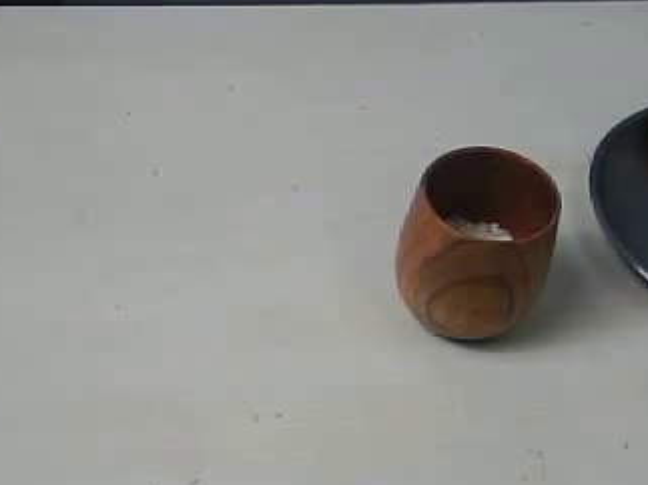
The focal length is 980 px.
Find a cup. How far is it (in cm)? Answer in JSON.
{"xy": [472, 281], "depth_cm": 45.6}
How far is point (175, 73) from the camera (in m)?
0.621
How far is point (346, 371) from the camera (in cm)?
49.0
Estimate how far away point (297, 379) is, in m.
0.484
